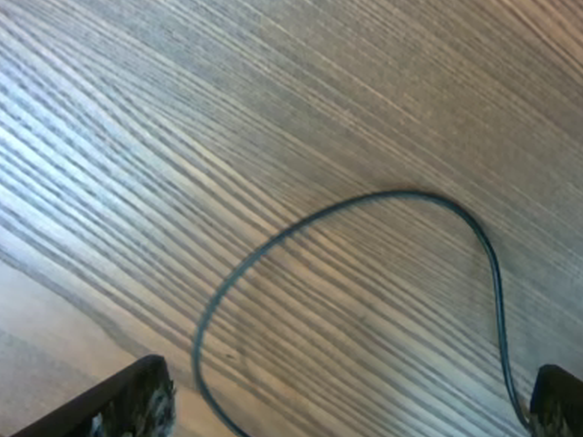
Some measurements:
depth from camera for the point at <208, 178>

About 22.8 centimeters from the camera.

Between the point at <390, 214> and the point at <20, 23>, how far is it?

My estimate is 17.4 centimeters.

Distance to the point at <106, 297> exceeds distance to the point at <390, 214> by how much?

Approximately 4.0 centimeters.

Tell me the distance from the viewpoint to the point at <94, 255>.

25.3 centimeters, roughly.

